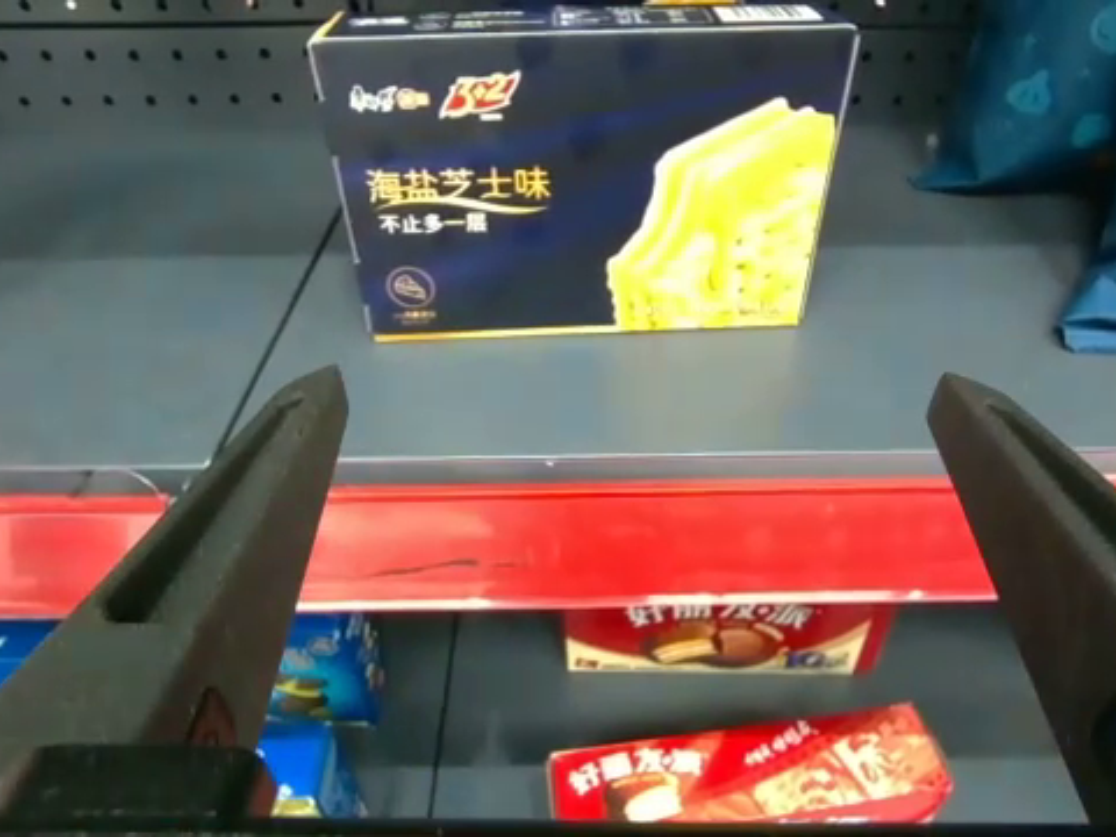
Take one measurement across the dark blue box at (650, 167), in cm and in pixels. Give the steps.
Real span ≈ 15.7 cm
Opposite edges: (338, 179), (833, 161)
Span in pixels = √((833 - 338)² + (179 - 161)²) = 495 px
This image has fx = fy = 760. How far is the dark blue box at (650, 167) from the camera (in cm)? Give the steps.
Distance from the camera = focal length · real span / span in pixels = 760 · 15.7 / 495 = 24.1 cm
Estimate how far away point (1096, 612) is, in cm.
8.3
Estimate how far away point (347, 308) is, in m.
0.297
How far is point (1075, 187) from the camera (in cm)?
35.4
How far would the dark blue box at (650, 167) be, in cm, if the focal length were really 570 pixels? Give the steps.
Distance from the camera = focal length · real span / span in pixels = 570 · 15.7 / 495 = 18.1 cm
